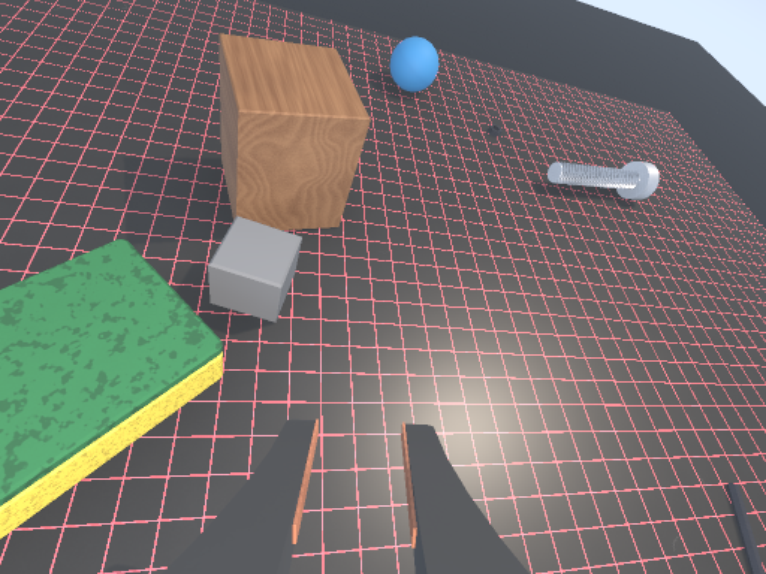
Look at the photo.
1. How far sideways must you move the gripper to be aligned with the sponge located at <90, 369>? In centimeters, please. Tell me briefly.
About 8.8 cm left, I think.
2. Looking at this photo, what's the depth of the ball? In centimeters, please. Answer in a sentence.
The ball sits about 32.5 cm away.
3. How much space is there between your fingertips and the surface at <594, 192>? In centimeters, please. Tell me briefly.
32.6 cm.
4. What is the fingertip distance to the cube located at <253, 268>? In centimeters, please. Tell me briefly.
Approximately 9.5 cm.
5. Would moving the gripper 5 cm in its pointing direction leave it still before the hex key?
Yes
